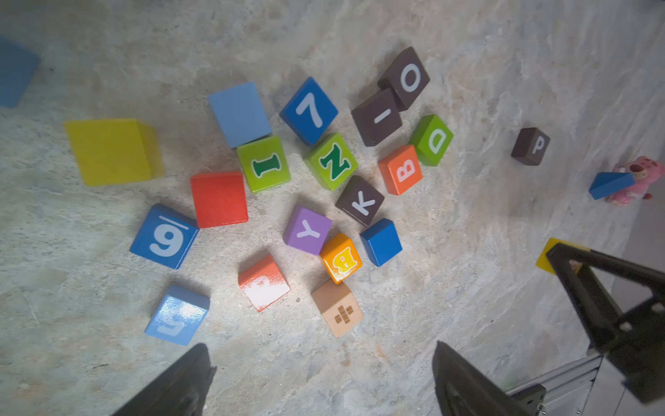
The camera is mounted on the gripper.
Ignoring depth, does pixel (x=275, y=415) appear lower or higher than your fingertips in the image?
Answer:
lower
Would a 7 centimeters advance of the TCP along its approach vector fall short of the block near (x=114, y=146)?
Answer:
no
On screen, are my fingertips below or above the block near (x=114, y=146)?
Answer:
below
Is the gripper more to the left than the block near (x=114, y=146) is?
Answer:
no
